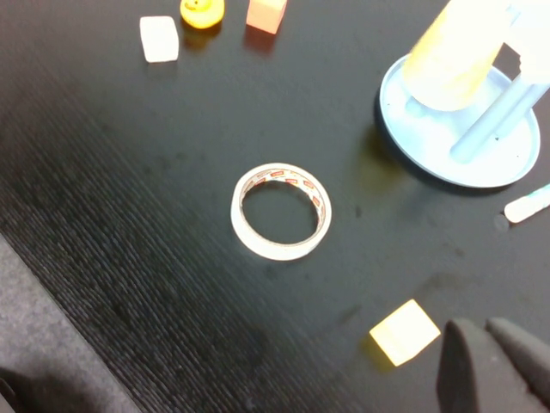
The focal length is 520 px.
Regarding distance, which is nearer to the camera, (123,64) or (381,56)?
(123,64)

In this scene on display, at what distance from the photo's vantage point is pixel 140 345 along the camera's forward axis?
40.9 centimetres

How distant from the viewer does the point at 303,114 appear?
55.4 centimetres

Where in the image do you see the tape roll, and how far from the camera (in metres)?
[281, 211], 0.496 metres

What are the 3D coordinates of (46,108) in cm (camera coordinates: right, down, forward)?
(-20.7, -9.8, 49.0)

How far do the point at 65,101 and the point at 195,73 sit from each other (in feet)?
0.435

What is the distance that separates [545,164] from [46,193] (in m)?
0.534

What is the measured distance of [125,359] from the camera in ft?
1.319

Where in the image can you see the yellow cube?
(404, 332)

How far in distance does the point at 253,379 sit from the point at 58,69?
34.9 cm

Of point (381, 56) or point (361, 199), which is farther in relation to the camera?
point (381, 56)

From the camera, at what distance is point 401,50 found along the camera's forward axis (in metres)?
0.630

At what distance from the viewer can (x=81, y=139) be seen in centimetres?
48.3

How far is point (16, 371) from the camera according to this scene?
0.940 metres

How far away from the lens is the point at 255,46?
1.915 feet

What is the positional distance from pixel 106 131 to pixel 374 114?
285mm

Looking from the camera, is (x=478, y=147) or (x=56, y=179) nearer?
(x=56, y=179)

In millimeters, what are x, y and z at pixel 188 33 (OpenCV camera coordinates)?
(-87, -197, 571)

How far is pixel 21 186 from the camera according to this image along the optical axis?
1.478 ft
